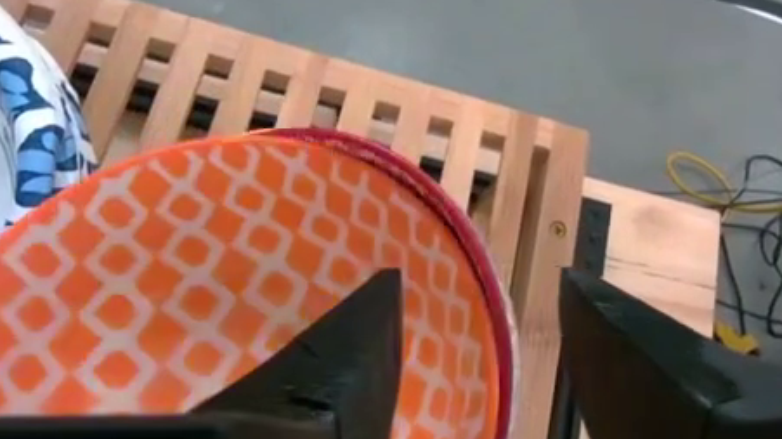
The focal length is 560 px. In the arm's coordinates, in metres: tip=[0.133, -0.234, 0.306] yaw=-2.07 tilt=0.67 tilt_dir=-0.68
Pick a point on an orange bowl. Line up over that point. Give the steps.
Orange bowl: at (221, 309)
Going straight down, the gripper lands at: (416, 344)
Offset right in the image ≈ -0.063 m
Offset up in the image ≈ 0.002 m
Image right, in the arm's axes = (cos(yaw), sin(yaw)) = (cos(-2.07), sin(-2.07)) = (-0.479, -0.878)
Image up, in the arm's axes = (-sin(yaw), cos(yaw)) = (0.878, -0.479)
Move = offset right × image right + offset up × image up = -0.063 × (-0.479, -0.878) + 0.002 × (0.878, -0.479) = (0.032, 0.054) m
Target = tip + move = (0.133, -0.234) + (0.032, 0.054) = (0.165, -0.180) m
Distance to move = √(0.032² + 0.054²) = 0.063 m
Lined up already (within 0.02 m)? 0.063 ≥ 0.02, so no
